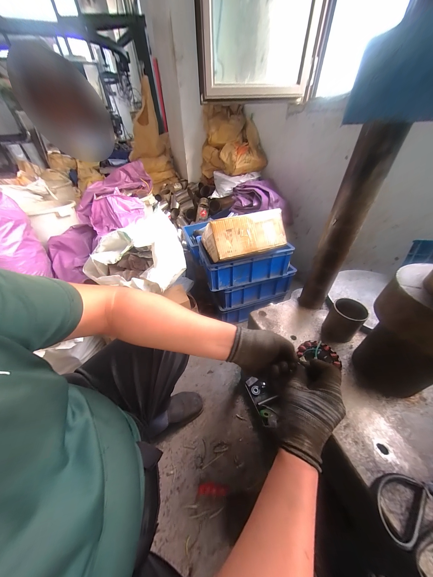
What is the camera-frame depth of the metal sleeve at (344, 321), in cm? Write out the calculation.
Edge pixels: (323, 321), (365, 321)
Actual span parallel to the image plane ≈ 10.0 cm
Apparent span = 365 - 323 = 42 px
Focal length ≈ 180 px
Depth = focal length · actual span / apparent span = 180 · 10.0 / 42 = 42.9 cm
